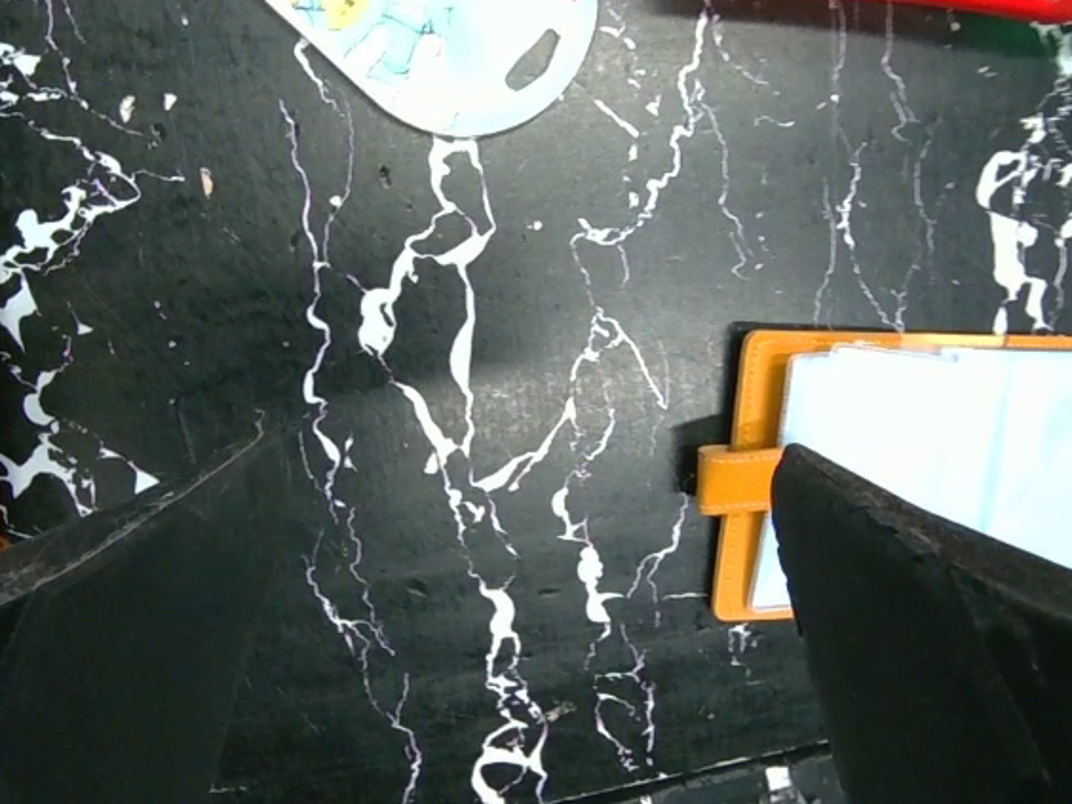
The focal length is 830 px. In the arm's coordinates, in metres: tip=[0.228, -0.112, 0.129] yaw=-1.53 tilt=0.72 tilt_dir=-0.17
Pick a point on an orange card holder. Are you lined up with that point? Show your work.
Orange card holder: at (732, 466)
Going straight down, the gripper lands at: (462, 349)
Gap right in the picture ≈ 0.085 m
Gap up in the picture ≈ -0.036 m
Picture right, in the arm's axes = (cos(yaw), sin(yaw)) = (cos(-1.53), sin(-1.53)) = (0.041, -0.999)
Picture up, in the arm's axes = (-sin(yaw), cos(yaw)) = (0.999, 0.041)
Move = gap right × picture right + gap up × picture up = 0.085 × (0.041, -0.999) + (-0.036) × (0.999, 0.041) = (-0.032, -0.086) m
New position = tip + move = (0.228, -0.112) + (-0.032, -0.086) = (0.196, -0.198) m
Length of the move = √((-0.032)² + (-0.086)²) = 0.092 m
Lined up (within 0.02 m)? 0.092 ≥ 0.02, so no
